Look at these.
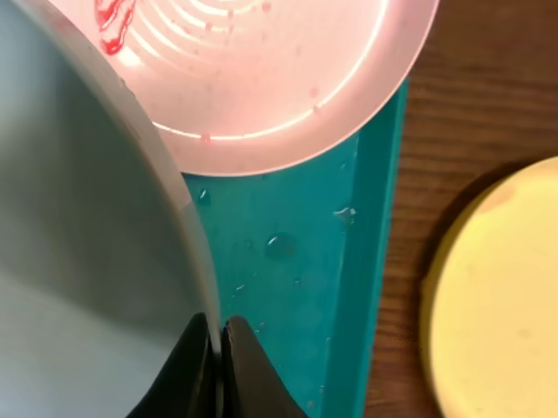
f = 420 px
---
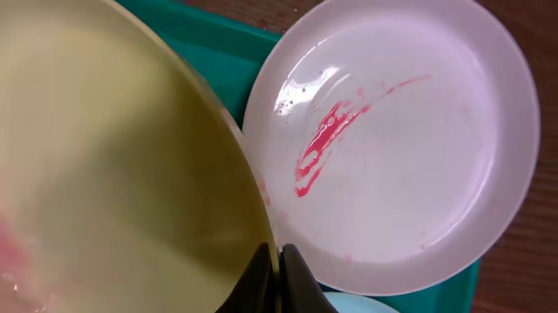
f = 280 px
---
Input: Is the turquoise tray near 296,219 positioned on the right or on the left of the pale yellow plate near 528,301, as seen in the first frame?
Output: left
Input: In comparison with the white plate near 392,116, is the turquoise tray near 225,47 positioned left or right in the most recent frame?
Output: left
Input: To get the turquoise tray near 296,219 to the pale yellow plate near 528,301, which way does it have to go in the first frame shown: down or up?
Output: down
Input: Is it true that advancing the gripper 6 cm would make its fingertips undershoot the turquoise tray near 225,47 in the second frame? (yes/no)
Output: Yes.
